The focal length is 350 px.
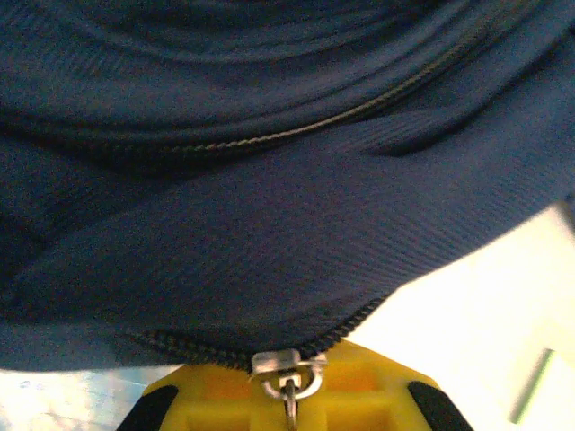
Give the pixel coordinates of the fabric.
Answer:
(270,260)

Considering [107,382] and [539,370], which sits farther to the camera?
[539,370]

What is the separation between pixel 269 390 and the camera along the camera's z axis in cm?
6.5

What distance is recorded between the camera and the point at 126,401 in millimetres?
134

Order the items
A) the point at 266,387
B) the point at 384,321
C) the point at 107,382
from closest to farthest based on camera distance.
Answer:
1. the point at 266,387
2. the point at 107,382
3. the point at 384,321

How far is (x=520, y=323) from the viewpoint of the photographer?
0.204 meters

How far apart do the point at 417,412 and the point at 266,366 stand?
0.029 metres

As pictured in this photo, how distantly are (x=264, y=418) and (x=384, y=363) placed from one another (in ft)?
0.089

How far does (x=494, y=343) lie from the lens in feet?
0.641

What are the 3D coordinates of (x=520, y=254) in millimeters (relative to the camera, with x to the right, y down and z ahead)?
(142, 24, 214)

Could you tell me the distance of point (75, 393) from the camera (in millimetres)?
129

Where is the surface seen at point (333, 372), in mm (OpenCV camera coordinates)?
(9, 32, 73)

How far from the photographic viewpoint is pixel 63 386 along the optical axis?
0.421ft

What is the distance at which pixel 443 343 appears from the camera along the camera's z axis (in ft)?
0.605

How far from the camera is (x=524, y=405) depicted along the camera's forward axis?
194mm

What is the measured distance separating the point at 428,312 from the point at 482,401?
56 mm

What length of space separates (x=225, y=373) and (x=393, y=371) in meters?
0.034

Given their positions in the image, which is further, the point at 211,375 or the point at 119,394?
the point at 119,394
